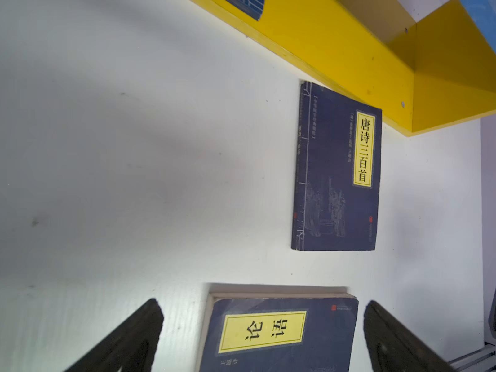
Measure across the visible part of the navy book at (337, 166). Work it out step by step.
Actual span ≈ 18.7 cm
Edges: (333, 250), (342, 95)
Span in pixels = √((342 - 333)² + (250 - 95)²) = 155 px
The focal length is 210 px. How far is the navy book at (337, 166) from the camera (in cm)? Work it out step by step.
Depth = focal length · actual span / span in pixels = 210 · 18.7 / 155 = 25.3 cm
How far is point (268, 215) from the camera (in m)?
0.22
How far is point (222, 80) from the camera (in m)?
0.20
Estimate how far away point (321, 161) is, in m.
0.26
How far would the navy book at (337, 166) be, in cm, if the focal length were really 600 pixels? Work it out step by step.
Depth = focal length · actual span / span in pixels = 600 · 18.7 / 155 = 72.4 cm
